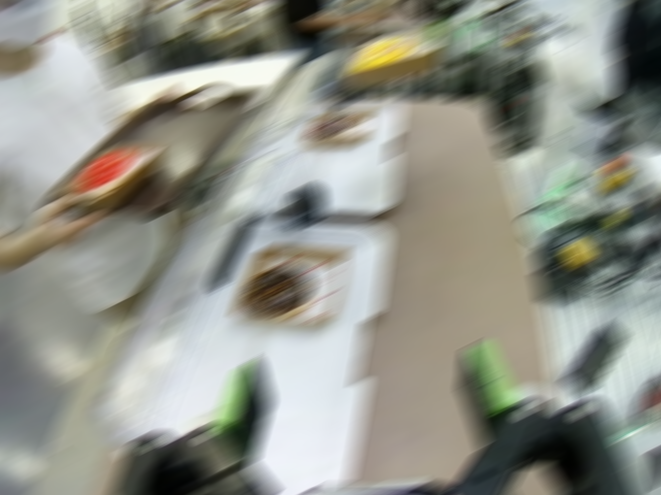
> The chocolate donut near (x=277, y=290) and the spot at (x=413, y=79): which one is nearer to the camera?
the chocolate donut near (x=277, y=290)
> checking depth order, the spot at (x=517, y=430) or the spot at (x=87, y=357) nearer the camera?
The spot at (x=517, y=430) sits closer.
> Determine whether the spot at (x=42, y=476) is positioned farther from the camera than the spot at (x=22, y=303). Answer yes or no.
No.
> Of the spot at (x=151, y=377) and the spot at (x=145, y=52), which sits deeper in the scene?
The spot at (x=145, y=52) is further.
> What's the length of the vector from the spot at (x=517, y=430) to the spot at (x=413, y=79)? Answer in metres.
approx 2.75 m
